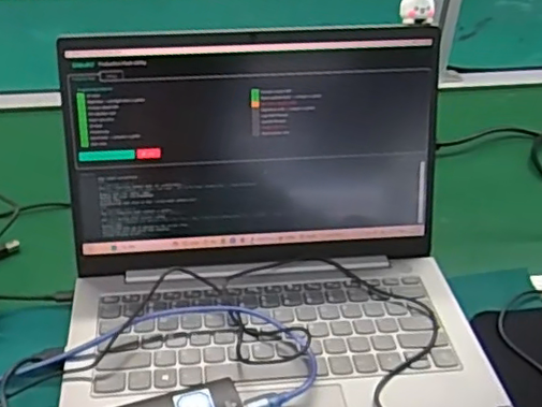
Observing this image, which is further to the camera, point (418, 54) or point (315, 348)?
point (418, 54)

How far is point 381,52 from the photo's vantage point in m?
0.584

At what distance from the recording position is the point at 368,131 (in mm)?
607

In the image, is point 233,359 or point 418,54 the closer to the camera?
point 233,359

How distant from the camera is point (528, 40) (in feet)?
3.694

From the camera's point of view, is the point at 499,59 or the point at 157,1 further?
the point at 157,1

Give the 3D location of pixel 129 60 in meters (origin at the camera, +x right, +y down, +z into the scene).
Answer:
(-0.119, -0.120, 0.541)

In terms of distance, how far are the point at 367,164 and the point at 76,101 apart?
0.263m

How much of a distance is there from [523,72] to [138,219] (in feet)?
2.274

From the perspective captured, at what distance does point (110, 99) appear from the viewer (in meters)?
0.544

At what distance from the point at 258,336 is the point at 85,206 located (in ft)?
0.616

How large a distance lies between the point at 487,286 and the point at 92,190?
0.357 metres

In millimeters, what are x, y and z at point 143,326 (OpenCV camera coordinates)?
(-104, 101, 523)

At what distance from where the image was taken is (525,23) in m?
1.196

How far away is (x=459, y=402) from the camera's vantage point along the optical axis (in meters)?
0.483

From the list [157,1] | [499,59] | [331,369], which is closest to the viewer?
[331,369]

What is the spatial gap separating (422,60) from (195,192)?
0.231 meters

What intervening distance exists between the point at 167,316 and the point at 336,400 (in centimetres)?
15.4

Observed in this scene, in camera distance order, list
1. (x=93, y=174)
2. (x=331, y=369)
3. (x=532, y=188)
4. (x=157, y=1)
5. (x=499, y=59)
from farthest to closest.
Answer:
1. (x=157, y=1)
2. (x=499, y=59)
3. (x=532, y=188)
4. (x=93, y=174)
5. (x=331, y=369)

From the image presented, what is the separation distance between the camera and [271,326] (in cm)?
53.0

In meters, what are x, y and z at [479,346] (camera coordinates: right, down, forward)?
(0.165, 0.114, 0.527)

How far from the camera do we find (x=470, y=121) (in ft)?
2.887

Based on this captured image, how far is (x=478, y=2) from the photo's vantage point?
1.274 meters
